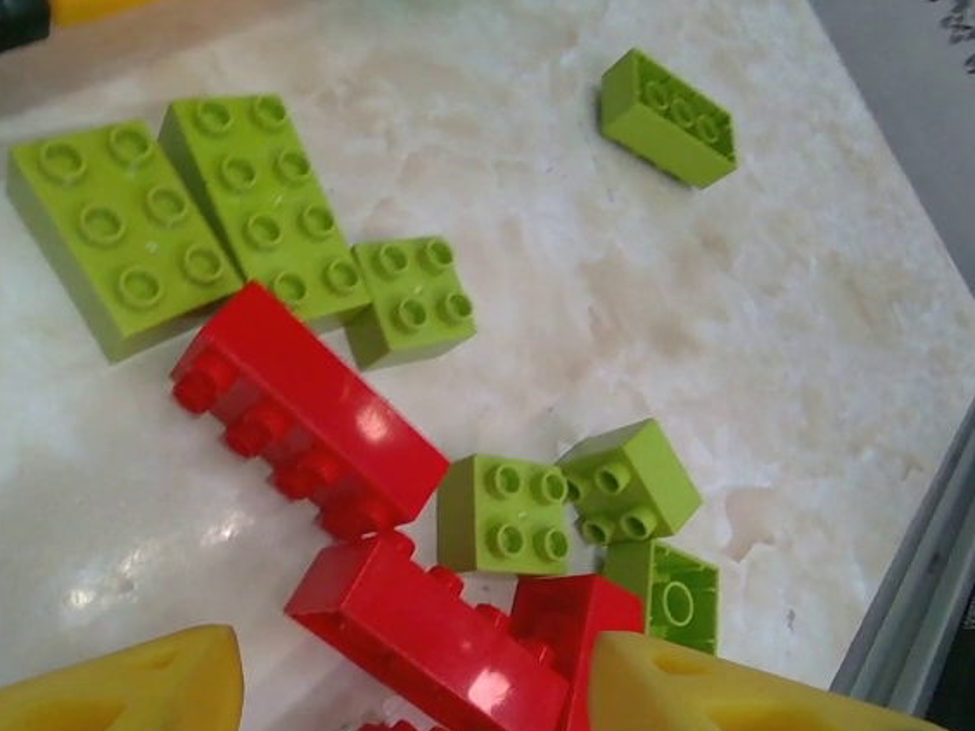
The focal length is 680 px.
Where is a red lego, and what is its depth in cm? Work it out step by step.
Position in the image: (293, 408)
Edges: (204, 328), (410, 521)
Size in the image = √((410 − 204)² + (521 − 328)²) = 282 px
Actual size ≈ 6.2 cm
Distance from the camera = focal length × actual size ÷ size in the image = 680 × 6.2 ÷ 282 = 15.0 cm
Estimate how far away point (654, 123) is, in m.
0.280
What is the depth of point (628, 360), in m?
0.260
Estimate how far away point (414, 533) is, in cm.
19.1
